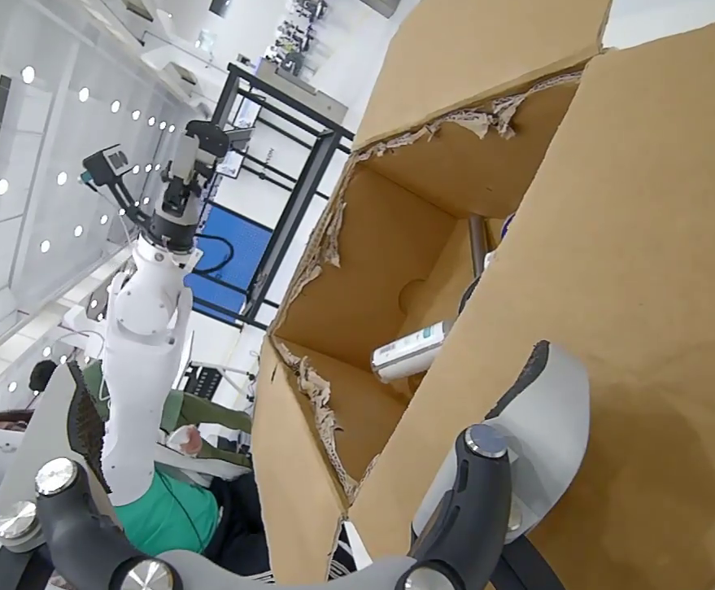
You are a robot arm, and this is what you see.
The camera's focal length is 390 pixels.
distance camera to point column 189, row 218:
46.2cm
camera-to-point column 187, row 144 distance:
48.3cm
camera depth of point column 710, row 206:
11.5cm
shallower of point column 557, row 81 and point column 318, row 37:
point column 557, row 81
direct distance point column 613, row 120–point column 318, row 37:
577.4cm
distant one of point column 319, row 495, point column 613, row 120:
point column 319, row 495
